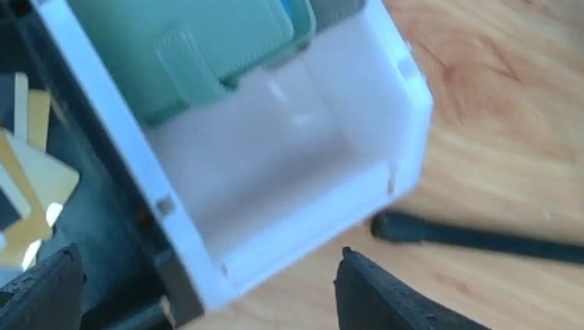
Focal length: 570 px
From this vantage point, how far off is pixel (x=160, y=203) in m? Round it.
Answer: Approximately 0.21 metres
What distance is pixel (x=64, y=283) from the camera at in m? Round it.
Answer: Approximately 0.12 metres
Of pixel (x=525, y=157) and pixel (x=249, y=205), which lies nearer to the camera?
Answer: Pixel (x=249, y=205)
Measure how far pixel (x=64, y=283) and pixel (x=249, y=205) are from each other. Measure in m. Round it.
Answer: Approximately 0.17 metres
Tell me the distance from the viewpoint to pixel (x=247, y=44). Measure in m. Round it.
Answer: Approximately 0.23 metres
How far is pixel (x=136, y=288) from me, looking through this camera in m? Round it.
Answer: Approximately 0.26 metres
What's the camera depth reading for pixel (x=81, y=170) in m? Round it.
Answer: Approximately 0.27 metres
